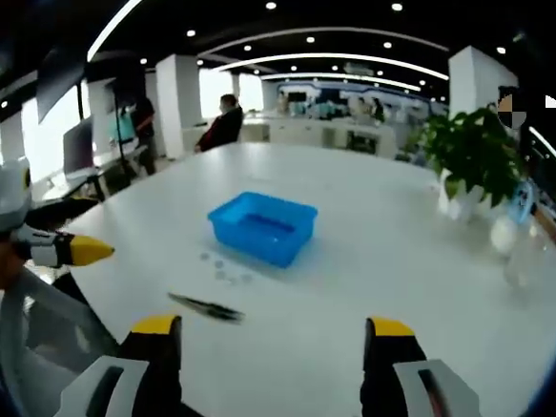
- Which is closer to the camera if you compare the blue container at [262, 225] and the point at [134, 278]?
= point at [134, 278]
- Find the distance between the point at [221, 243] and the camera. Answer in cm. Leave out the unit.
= 37.3
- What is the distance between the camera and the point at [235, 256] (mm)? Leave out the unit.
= 342
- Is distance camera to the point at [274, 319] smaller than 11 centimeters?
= no
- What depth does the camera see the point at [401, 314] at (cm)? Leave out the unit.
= 21.7
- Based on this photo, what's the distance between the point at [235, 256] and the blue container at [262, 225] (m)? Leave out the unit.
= 0.100
